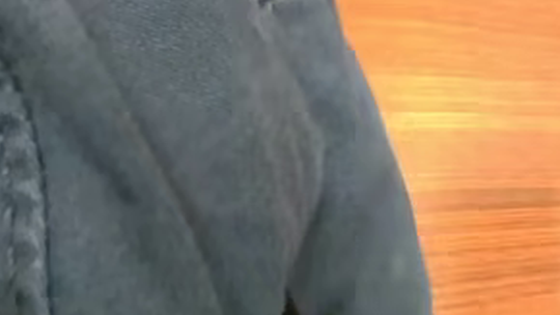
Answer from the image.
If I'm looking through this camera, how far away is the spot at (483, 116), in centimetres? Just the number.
42.0
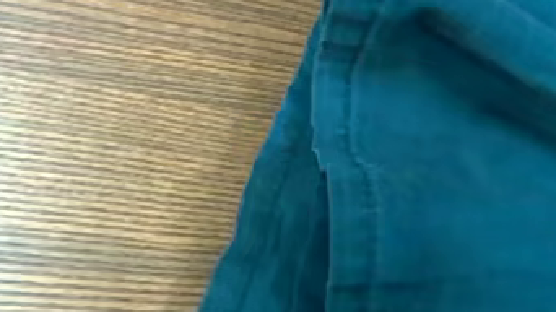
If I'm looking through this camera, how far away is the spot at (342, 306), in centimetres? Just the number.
14.6
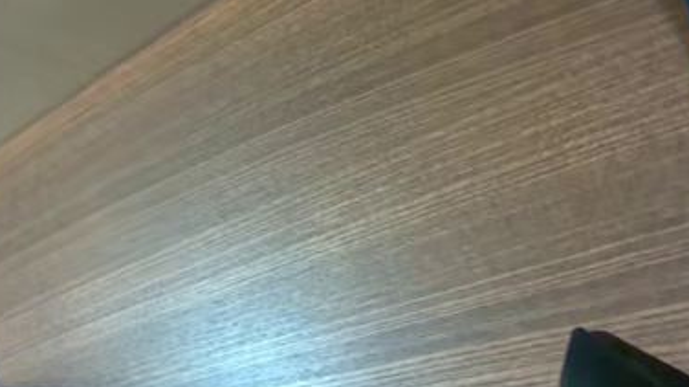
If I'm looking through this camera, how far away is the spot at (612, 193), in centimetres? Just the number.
24.9
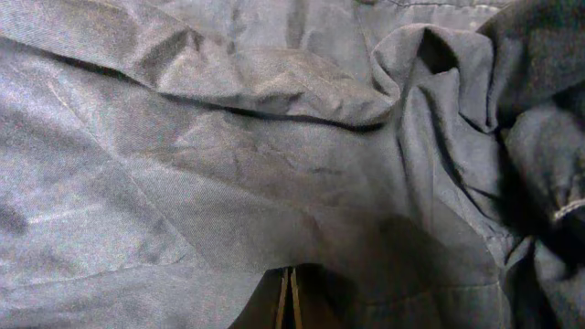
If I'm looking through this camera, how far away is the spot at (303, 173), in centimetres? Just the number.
13.8
